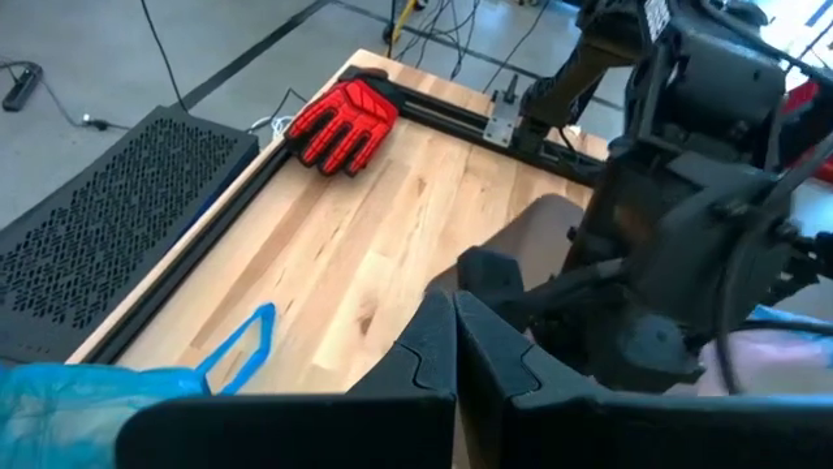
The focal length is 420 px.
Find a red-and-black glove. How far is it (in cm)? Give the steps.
Pixel: (333, 136)
Endpoints: (324, 94), (373, 152)
Span in pixels = √((373 − 324)² + (152 − 94)²) = 76 px
True span ≈ 12.4 cm
Depth = focal length × true span ÷ span in pixels = 420 × 12.4 ÷ 76 = 68.5 cm
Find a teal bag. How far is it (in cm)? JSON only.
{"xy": [68, 403], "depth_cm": 28.2}
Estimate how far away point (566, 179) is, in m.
0.803
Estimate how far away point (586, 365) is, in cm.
27.7
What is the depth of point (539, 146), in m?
0.797
